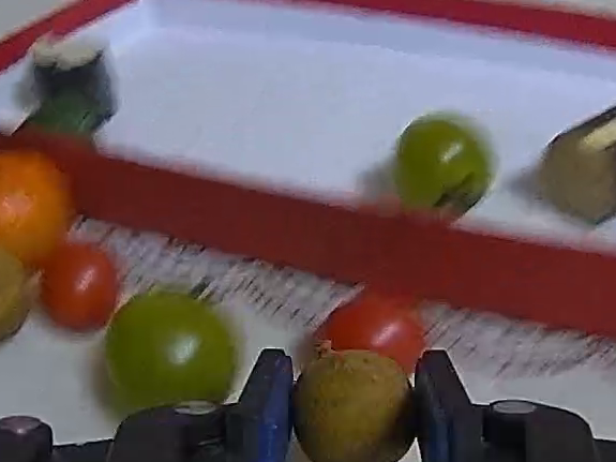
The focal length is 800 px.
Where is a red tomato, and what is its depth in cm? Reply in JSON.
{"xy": [375, 327], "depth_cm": 19.3}
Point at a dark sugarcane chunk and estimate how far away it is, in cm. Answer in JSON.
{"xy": [607, 162], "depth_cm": 24.9}
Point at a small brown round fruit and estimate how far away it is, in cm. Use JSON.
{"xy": [351, 408], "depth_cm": 11.9}
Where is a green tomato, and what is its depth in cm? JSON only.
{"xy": [169, 347], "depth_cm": 17.8}
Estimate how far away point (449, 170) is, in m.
0.253
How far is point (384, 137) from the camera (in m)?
0.316
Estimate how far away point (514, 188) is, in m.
0.287
